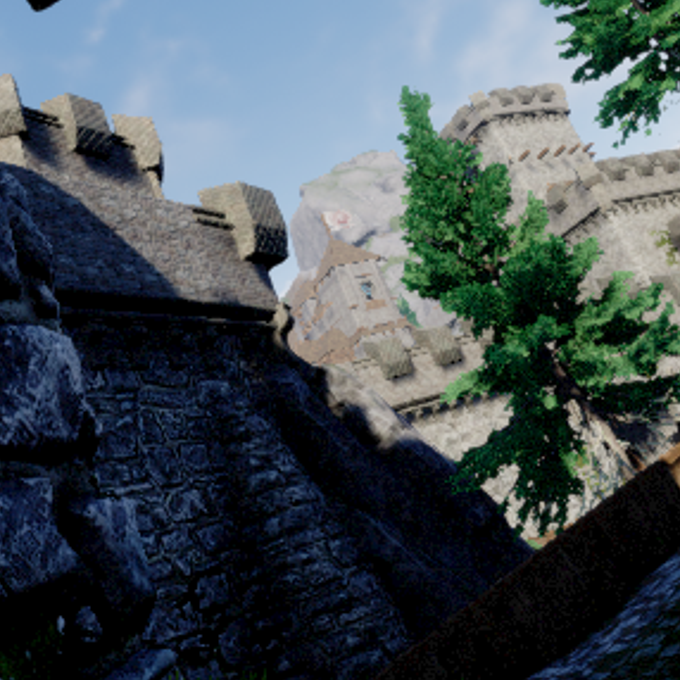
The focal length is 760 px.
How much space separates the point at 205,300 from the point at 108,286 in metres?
2.55

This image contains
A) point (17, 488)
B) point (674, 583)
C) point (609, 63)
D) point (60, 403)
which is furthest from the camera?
point (609, 63)

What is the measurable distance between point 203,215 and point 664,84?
45.8ft

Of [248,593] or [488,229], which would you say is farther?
[488,229]

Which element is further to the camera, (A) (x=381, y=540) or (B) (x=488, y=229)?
(B) (x=488, y=229)

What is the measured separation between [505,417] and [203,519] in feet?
93.0

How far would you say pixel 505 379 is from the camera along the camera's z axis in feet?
56.6

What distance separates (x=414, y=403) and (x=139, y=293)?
81.9ft

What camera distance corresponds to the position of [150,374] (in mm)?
14043

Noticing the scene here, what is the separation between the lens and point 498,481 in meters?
38.3

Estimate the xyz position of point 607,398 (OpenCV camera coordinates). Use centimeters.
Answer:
(503, 105, 1610)

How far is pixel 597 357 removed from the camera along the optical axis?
15.5 meters

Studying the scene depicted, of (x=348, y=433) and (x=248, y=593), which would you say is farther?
(x=348, y=433)

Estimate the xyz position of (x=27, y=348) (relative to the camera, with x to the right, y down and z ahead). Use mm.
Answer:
(-953, 24, 2186)

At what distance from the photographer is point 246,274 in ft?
56.9

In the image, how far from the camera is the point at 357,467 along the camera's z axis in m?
16.3

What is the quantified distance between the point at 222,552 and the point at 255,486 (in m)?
1.39

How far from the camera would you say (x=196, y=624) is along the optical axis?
40.9 ft

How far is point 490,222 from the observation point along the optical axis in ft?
53.1

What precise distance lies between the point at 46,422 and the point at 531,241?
14.2 m

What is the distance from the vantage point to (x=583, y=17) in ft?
76.0

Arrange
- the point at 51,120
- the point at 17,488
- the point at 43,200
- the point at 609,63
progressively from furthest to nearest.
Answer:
the point at 609,63 > the point at 51,120 > the point at 43,200 > the point at 17,488

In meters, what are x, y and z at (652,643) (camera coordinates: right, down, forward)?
(3.55, 3.53, 10.06)
